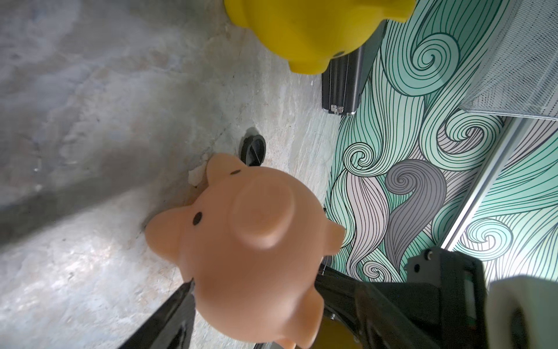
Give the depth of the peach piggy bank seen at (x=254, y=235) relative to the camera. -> 98 mm
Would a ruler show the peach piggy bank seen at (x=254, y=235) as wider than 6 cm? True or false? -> true
